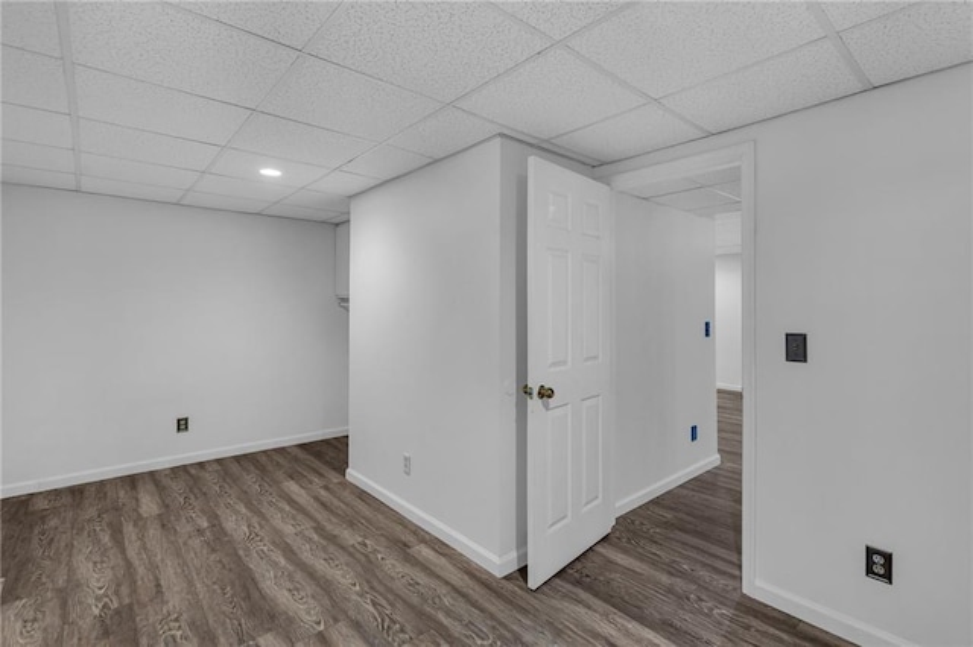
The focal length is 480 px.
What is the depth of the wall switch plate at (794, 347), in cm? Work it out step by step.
Edges: (796, 332), (796, 363)
Real span ≈ 14.0 cm
Apparent span = 363 − 332 = 31 px
Depth = focal length × real span / apparent span = 480 × 14.0 / 31 = 216.8 cm
